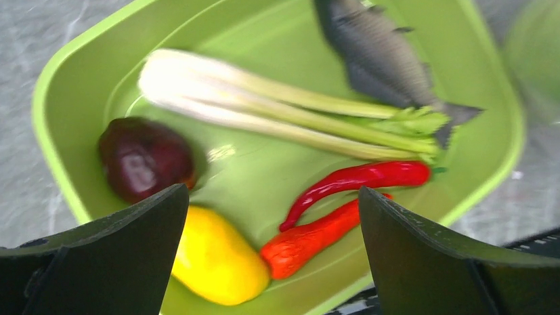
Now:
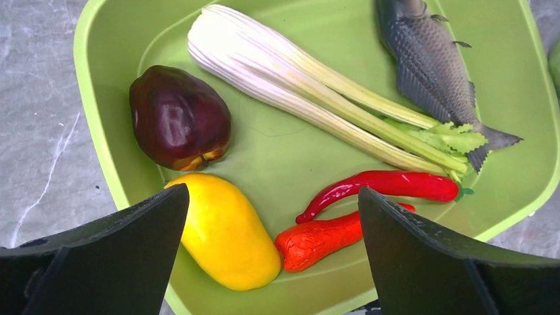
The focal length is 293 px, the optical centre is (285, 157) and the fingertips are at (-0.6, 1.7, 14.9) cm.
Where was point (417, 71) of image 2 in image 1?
[366, 65]
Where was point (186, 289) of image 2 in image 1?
[179, 314]
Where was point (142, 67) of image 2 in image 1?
[108, 118]
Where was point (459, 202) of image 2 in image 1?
[434, 181]
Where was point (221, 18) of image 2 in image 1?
[164, 62]
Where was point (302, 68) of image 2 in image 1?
[250, 91]
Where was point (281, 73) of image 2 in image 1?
[231, 100]
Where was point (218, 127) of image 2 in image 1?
[179, 165]
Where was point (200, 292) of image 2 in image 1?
[194, 314]
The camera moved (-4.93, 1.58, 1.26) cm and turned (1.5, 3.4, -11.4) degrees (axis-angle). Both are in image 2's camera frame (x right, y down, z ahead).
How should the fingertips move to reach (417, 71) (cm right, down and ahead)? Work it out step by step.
Match in image 1: (366, 65)
Lens distortion: small
With the camera's turn undone = (366, 65) rotated by (-1.5, -3.4, 11.4) degrees = (363, 90)
Shift in x = 363 - 417 = -54 px
Pixels from centre = 363 - 285 = 78 px
Depth = (focal length * move right - pixels from centre * move ahead) / shift = (293 * (-4.93) - 78 * 1.26) / (-54) = (-1444.49 - 98.28) / (-54) = -1542.77 / (-54) = 28.6 cm
Right of the camera ≈ 13.0 cm
Down from the camera ≈ -8.4 cm
Offset = (right, down, depth) - fingertips = (13.0, -8.4, 28.6) - (-0.6, 1.7, 14.9) = (13.6, -10.1, 13.7) cm
Would the fingertips close on that exact spot? no
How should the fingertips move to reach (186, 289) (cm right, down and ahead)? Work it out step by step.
Match in image 1: (179, 314)
Lens distortion: small
With the camera's turn undone = (179, 314) rotated by (-1.5, -3.4, 11.4) degrees = (126, 301)
Shift in x = 126 - 186 = -60 px
Pixels from centre = 126 - 285 = -159 px
Depth = (focal length * move right - pixels from centre * move ahead) / shift = (293 * (-4.93) - (-159) * 1.26) / (-60) = (-1444.49 - (-200.34)) / (-60) = -1244.15 / (-60) = 20.7 cm
Right of the camera = (x - centre x) * depth / focal length = (186 - 285) * 20.7 / 293 = -7.0 cm
Down from the camera = (y - centre y) * depth / focal length = (289 - 157) * 20.7 / 293 = 9.3 cm
Offset = (right, down, depth) - fingertips = (-7.0, 9.3, 20.7) - (-0.6, 1.7, 14.9) = (-6.4, 7.6, 5.8) cm
Would the fingertips close on that exact spot? no
